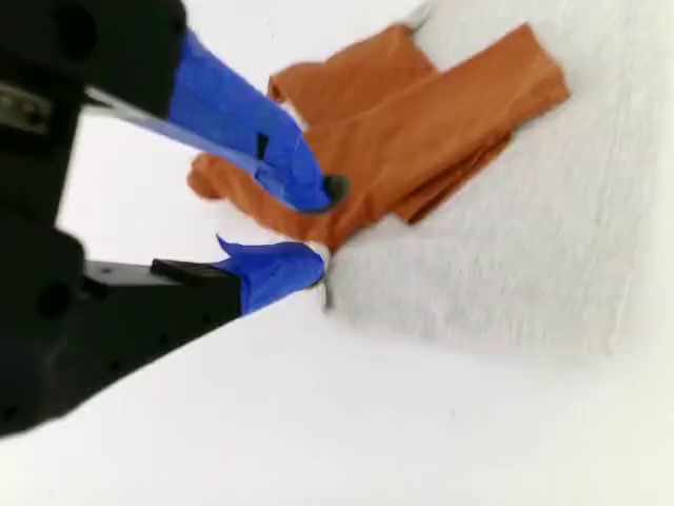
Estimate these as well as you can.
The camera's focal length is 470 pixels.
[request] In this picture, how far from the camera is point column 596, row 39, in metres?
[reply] ~0.220 metres
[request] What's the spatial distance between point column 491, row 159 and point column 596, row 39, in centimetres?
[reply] ~7.0 centimetres
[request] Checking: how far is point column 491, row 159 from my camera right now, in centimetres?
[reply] ~23.2 centimetres
